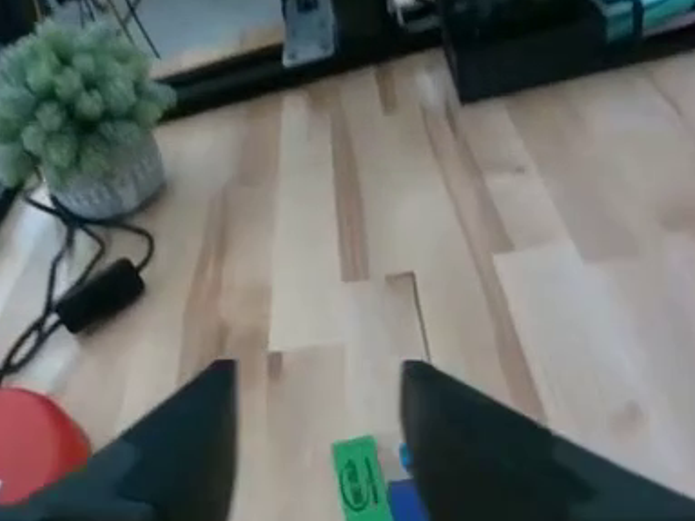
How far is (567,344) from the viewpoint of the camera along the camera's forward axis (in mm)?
295

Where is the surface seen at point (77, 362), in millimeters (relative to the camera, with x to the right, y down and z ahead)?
(-173, 65, 355)

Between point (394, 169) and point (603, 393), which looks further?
point (394, 169)

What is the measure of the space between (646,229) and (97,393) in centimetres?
32.2

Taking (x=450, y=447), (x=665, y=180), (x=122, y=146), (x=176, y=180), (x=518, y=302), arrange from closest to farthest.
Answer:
(x=450, y=447), (x=518, y=302), (x=665, y=180), (x=122, y=146), (x=176, y=180)

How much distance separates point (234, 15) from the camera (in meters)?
2.87

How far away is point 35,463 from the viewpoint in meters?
0.27

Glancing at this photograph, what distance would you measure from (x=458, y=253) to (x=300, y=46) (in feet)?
1.03

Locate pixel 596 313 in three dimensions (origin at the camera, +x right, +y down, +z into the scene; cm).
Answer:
(12.0, 2.6, 30.5)

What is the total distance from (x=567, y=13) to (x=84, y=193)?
1.274ft

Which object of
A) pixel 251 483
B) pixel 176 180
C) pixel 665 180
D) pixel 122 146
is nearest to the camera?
pixel 251 483

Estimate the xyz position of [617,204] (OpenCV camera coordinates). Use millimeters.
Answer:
(151, -31, 358)

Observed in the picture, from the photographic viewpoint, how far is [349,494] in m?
0.25

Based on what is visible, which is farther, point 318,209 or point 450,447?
point 318,209

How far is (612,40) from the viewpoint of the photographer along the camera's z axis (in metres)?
0.45

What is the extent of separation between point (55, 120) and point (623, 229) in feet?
1.19

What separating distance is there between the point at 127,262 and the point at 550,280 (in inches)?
10.23

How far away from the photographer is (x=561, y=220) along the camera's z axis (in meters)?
0.36

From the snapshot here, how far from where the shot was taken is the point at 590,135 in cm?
41.1

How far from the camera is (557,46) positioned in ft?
1.49

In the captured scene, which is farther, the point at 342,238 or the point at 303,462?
the point at 342,238

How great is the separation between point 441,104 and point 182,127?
0.814 feet

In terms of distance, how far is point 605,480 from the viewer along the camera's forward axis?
0.07 m
